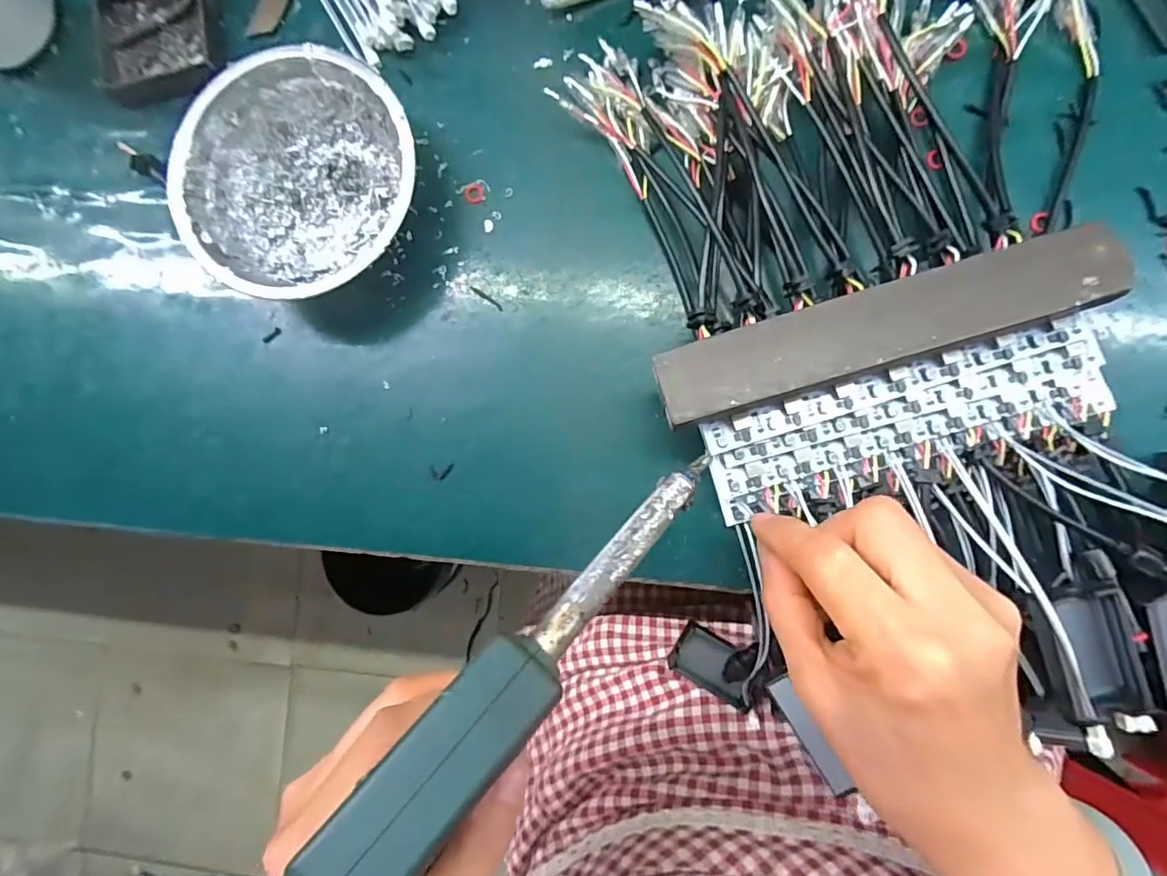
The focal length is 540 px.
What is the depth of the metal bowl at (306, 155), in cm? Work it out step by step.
Edge pixels: (291, 44), (291, 300)
Physical size ≈ 13.5 cm
Apparent size = 300 - 44 = 256 px
Depth = focal length · physical size / apparent size = 540 · 13.5 / 256 = 28.5 cm
